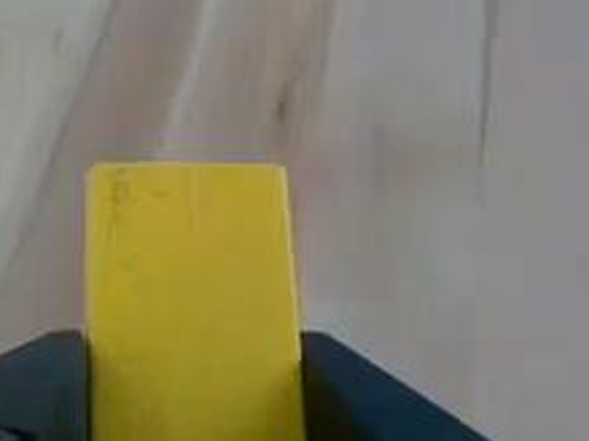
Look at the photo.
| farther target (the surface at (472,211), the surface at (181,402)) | the surface at (472,211) |
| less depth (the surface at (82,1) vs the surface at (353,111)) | the surface at (353,111) |
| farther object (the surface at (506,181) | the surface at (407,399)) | the surface at (506,181) |
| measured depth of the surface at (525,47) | 26.8 centimeters |
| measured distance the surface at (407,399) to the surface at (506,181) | 15.7 centimeters |
